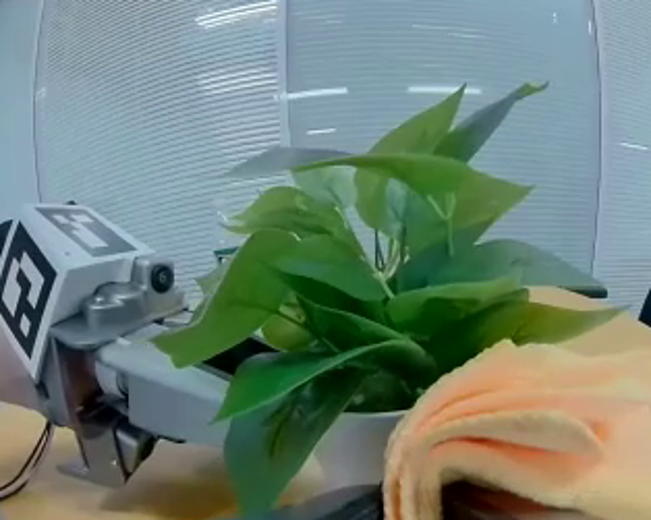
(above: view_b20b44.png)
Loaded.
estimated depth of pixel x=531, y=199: 95 cm.
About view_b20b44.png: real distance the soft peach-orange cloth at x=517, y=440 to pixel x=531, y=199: 112 cm.
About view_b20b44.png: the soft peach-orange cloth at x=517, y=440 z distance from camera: 7 cm.
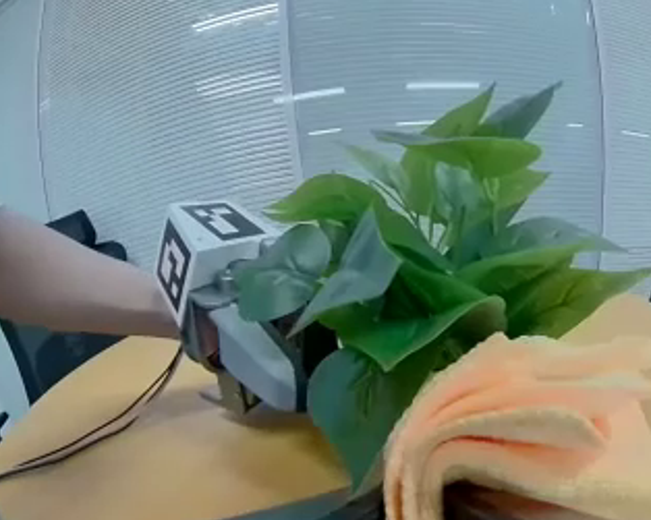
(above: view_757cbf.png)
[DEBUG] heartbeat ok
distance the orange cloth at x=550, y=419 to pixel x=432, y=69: 114 cm.
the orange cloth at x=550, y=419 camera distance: 7 cm.
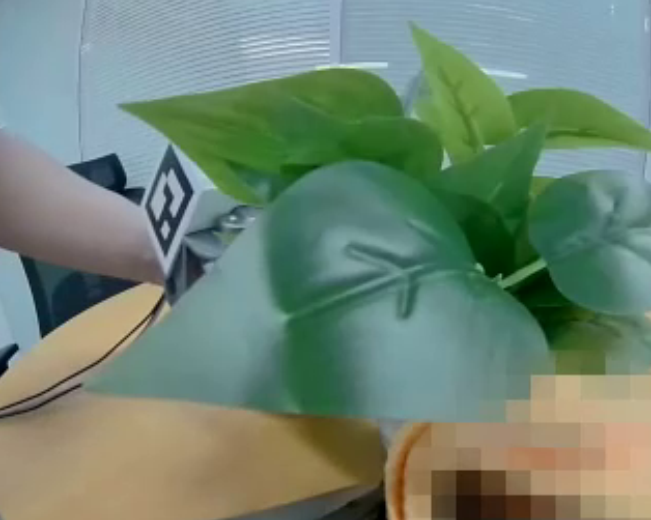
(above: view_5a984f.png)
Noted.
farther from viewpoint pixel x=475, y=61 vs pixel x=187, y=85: Pixel x=187, y=85.
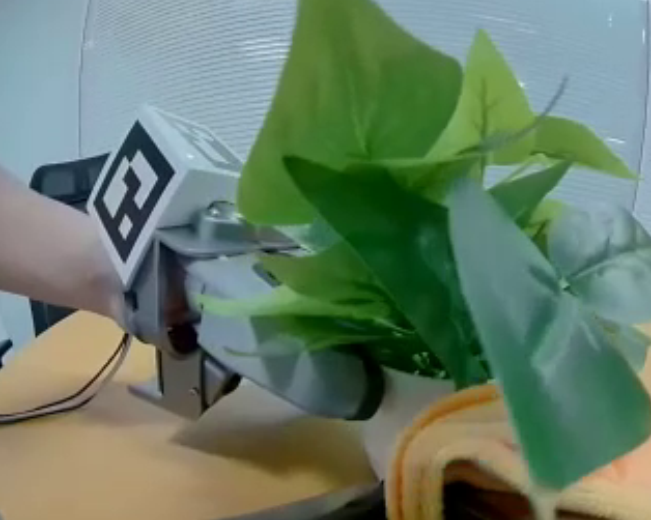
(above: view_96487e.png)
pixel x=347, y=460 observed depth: 18 cm.
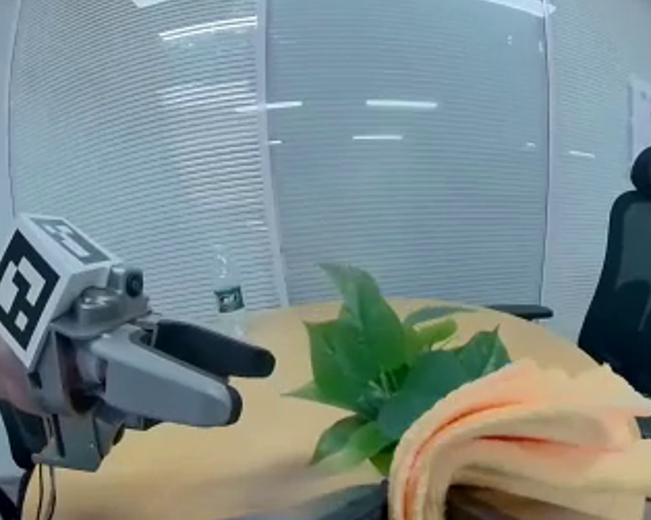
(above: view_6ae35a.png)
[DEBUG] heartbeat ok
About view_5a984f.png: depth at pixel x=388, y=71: 95 cm.
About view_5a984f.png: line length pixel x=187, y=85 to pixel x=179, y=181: 116 cm.
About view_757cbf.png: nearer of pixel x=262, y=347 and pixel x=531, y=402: Pixel x=531, y=402.
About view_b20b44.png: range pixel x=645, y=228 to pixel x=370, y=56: 125 cm.
